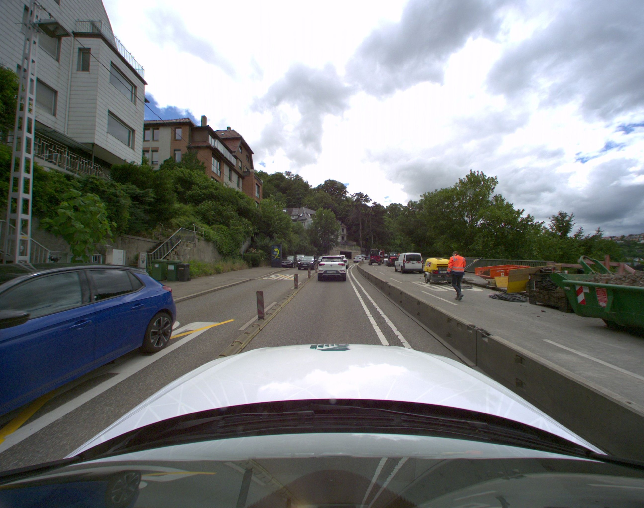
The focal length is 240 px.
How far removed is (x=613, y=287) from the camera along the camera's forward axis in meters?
4.60

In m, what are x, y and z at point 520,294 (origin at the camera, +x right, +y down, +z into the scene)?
(6.99, 1.50, 8.68)

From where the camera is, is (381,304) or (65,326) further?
(381,304)

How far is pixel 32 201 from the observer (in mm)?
7174

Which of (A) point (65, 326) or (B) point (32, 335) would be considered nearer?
(B) point (32, 335)

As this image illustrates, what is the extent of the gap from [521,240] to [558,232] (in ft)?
35.5

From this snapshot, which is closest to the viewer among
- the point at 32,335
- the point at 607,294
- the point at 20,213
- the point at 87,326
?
the point at 32,335

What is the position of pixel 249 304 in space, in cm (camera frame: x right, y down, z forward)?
(-242, 162, 753)

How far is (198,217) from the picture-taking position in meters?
23.0

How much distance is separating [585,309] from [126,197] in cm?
1703

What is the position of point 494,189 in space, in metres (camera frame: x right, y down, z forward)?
(16.06, -5.95, 23.06)

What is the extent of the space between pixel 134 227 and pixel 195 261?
370 cm

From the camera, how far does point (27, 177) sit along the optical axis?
7002mm

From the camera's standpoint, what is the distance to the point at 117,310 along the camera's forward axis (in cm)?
313

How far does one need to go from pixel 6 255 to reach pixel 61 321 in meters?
7.52

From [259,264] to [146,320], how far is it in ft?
78.2

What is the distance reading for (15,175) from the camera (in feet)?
22.8

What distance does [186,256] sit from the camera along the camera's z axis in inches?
662

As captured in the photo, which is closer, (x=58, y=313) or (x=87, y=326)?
(x=58, y=313)

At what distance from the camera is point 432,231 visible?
86.4 ft

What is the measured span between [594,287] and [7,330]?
887 cm

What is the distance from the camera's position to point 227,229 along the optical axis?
23.5 meters

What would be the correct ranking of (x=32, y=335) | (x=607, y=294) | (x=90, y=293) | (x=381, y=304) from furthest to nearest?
(x=381, y=304) > (x=607, y=294) > (x=90, y=293) > (x=32, y=335)
